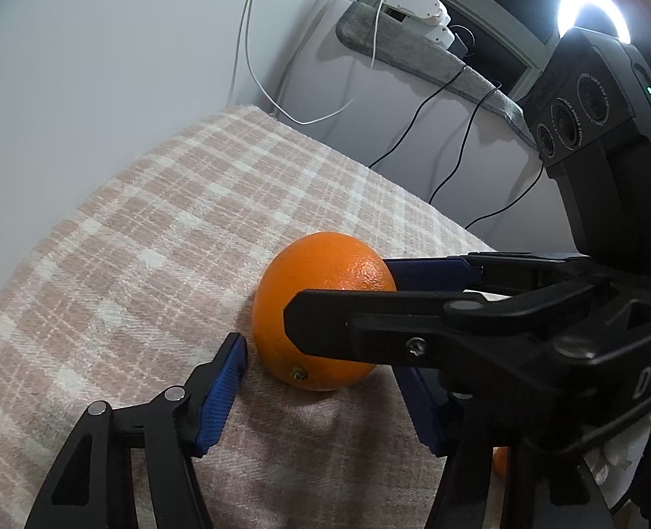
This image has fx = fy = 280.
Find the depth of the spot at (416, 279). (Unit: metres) Approximately 0.142 m
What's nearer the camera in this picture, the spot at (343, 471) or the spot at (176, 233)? The spot at (343, 471)
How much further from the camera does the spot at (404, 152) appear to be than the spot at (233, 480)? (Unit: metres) Approximately 0.388 m
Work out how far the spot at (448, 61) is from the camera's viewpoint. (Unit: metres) Approximately 0.334 m
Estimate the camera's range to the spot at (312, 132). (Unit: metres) Approximately 0.476 m
